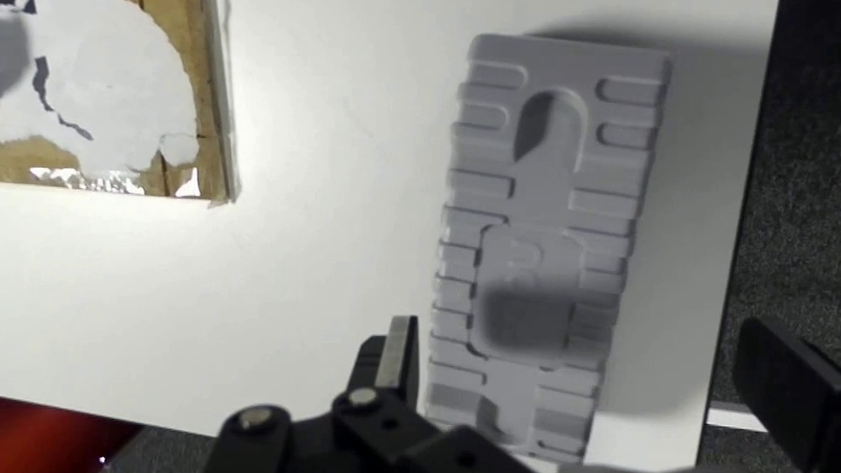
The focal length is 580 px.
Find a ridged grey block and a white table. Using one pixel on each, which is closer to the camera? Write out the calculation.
Ridged grey block: at (540, 191), depth ≈ 15.8 cm
White table: at (335, 242), depth ≈ 23.8 cm
Depths: 15.8 < 23.8
Closer to the camera: ridged grey block
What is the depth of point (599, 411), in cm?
23.1
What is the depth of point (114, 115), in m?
0.241
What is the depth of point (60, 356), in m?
0.299
